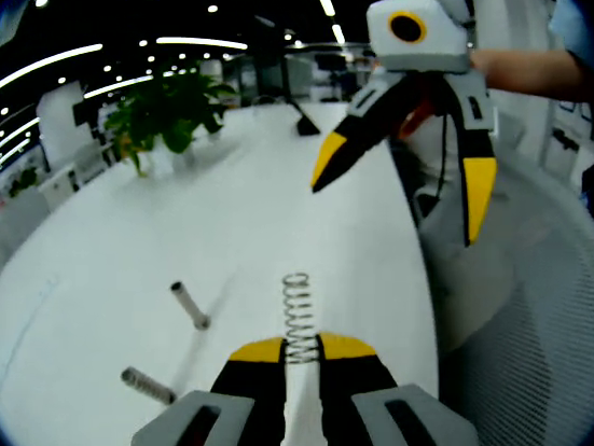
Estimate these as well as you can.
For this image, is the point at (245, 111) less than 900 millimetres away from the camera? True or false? false
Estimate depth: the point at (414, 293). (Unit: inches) ~7.9 inches
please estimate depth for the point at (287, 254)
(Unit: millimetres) ~266 millimetres
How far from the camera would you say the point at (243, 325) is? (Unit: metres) ~0.191 metres
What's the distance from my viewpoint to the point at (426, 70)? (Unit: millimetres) ~127 millimetres
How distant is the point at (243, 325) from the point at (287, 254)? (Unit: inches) ~4.0 inches
